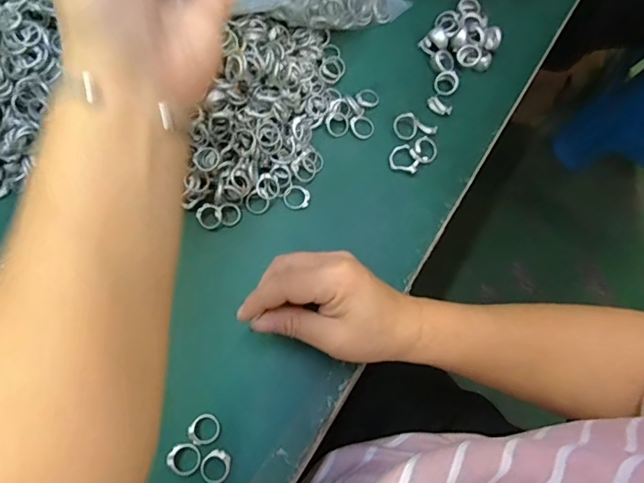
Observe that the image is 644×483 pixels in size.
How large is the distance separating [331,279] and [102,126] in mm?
168

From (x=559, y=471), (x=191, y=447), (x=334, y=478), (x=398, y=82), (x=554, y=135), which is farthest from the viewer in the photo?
(x=554, y=135)

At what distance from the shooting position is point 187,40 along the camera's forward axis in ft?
0.688

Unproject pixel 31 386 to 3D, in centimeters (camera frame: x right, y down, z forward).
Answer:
(-10.0, 5.0, 15.8)

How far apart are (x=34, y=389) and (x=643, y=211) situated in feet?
4.433

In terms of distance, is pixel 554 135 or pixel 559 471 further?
pixel 554 135

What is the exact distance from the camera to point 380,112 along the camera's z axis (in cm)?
43.6

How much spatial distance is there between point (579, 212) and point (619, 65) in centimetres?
35.9

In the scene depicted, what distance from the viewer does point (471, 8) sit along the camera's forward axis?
1.550ft

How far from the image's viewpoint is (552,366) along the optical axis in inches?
12.60

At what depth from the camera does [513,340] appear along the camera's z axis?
1.052ft

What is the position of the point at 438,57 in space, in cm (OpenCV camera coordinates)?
(11.0, -17.5, 45.4)

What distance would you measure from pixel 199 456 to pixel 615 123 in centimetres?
118.1

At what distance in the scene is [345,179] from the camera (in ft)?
1.354

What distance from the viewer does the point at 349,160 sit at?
0.420 m

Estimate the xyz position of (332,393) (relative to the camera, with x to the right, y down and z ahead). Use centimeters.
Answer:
(0.7, 11.2, 35.0)

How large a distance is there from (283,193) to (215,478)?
22.2 centimetres

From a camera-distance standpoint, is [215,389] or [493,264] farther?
[493,264]

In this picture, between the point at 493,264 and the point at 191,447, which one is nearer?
the point at 191,447

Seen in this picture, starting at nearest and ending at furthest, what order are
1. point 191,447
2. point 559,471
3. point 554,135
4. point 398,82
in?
point 559,471 < point 191,447 < point 398,82 < point 554,135

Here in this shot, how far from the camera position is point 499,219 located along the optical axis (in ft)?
4.224

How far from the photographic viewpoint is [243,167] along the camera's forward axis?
387mm

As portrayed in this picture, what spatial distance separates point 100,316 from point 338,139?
29.4 centimetres
